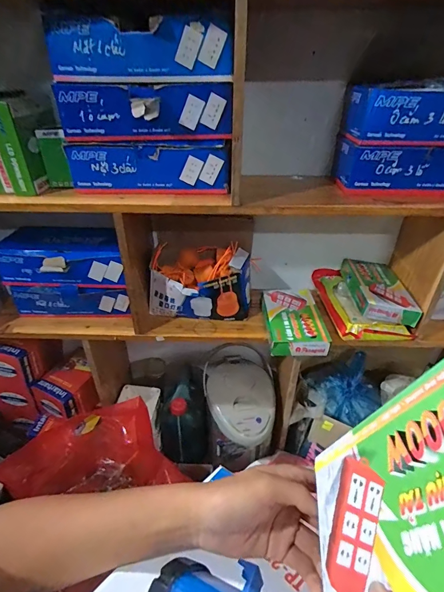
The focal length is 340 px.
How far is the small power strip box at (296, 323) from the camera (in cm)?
76.2
